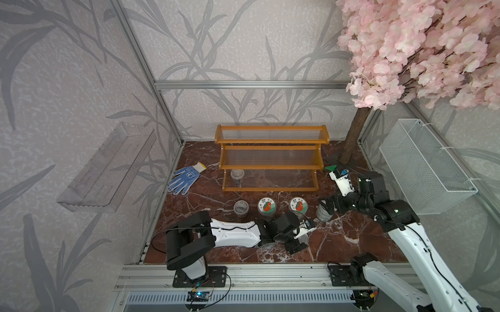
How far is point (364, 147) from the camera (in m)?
1.256
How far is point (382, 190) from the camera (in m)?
0.532
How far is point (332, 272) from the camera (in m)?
0.755
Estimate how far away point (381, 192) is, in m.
0.531
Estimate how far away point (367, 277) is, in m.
0.623
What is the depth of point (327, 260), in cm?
79.0
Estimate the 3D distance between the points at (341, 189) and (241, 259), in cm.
50.2
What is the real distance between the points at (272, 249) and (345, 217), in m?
0.381
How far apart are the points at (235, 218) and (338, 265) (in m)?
0.473
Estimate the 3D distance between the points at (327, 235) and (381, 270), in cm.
27.0
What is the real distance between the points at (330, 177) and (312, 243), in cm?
35.0
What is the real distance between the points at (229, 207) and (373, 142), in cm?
93.6
